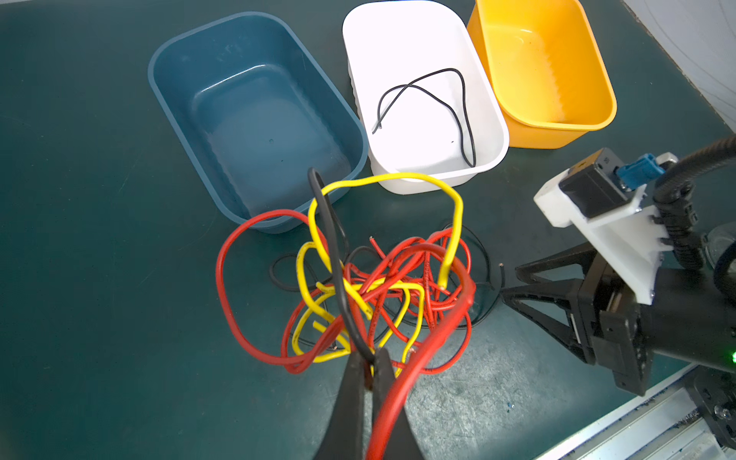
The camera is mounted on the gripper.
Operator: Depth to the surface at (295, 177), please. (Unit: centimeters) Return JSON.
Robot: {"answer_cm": 32.2}
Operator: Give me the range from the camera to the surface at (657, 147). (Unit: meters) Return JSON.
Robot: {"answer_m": 0.395}
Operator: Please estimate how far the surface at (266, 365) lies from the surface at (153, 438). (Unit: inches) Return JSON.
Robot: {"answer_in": 4.4}
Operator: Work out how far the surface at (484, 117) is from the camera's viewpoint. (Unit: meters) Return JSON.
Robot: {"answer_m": 0.322}
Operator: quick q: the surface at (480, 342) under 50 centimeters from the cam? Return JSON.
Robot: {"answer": true}
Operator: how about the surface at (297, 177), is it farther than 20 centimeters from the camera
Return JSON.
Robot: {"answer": true}
